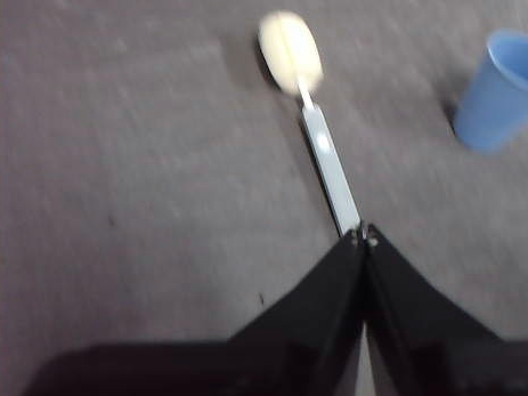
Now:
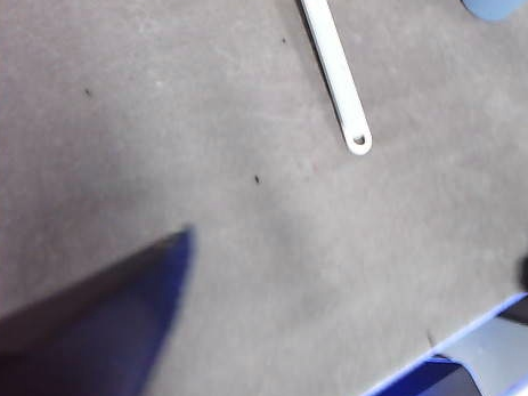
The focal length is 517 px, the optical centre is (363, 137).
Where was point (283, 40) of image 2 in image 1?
[291, 172]
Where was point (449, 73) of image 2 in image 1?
[447, 198]
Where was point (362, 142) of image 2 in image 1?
hidden
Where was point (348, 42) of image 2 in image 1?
[350, 172]
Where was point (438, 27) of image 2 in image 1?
[434, 158]
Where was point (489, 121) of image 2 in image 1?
[488, 242]
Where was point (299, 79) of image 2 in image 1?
[304, 205]
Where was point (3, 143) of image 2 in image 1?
[31, 266]
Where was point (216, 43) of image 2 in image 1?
[230, 176]
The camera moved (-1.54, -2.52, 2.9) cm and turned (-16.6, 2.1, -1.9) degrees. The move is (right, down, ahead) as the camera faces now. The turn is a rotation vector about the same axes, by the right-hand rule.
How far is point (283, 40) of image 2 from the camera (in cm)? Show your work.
In image 1: (291, 172)
Lens distortion: small
Corrected for the turn = (291, 172) rotated by (16.6, -2.1, 1.9) degrees = (271, 17)
Shift in y = 17 - 40 = -23 px
Pixels from centre = 17 - 137 = -120 px
Depth = (focal length × move down - pixels from centre × move ahead) / shift = (517 × (-2.52) - (-120) × 2.9) / (-23) = (-1302.84 - (-348)) / (-23) = -954.84 / (-23) = 41.5 cm
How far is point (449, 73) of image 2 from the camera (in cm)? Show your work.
In image 1: (447, 198)
Lens distortion: small
Corrected for the turn = (447, 198) rotated by (16.6, -2.1, 1.9) degrees = (429, 50)
Shift in y = 50 - 73 = -23 px
Pixels from centre = 50 - 137 = -87 px
Depth = (focal length × move down - pixels from centre × move ahead) / shift = (517 × (-2.52) - (-87) × 2.9) / (-23) = (-1302.84 - (-252.3)) / (-23) = -1050.54 / (-23) = 45.7 cm
